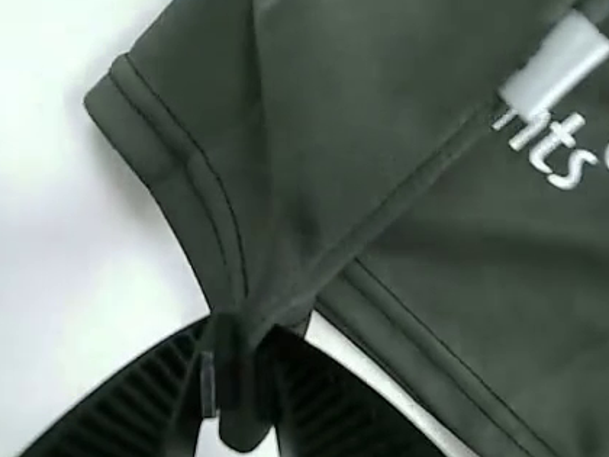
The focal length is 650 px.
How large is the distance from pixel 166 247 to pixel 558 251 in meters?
0.12

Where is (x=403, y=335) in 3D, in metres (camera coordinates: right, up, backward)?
(0.031, -0.033, -0.205)

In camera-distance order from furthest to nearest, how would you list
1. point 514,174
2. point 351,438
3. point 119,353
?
point 119,353 → point 514,174 → point 351,438

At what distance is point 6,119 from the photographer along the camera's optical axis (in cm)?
21.5

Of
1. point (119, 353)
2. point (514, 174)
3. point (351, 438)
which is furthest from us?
point (119, 353)

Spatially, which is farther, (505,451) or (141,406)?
(505,451)

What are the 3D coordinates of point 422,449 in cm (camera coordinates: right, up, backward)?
(1.7, -3.1, -9.3)

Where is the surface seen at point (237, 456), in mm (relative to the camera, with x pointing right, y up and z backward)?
(-25, -83, -236)

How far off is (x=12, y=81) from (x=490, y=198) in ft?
0.51

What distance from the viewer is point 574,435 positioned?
8.21 inches

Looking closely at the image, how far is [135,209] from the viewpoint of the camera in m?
0.22

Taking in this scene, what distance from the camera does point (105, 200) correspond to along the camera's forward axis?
217 mm

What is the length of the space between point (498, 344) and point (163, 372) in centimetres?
12.4

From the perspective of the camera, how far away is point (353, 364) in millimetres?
213

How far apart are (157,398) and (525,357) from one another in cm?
13.5

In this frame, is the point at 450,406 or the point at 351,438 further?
the point at 450,406

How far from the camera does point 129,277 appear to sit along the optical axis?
0.22 m

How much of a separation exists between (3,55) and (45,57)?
0.01 meters

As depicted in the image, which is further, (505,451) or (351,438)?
(505,451)

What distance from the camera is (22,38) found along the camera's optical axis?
8.18 inches

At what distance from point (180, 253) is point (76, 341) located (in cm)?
5.3

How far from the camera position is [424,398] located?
20.9 cm

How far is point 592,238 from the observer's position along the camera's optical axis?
0.632 ft
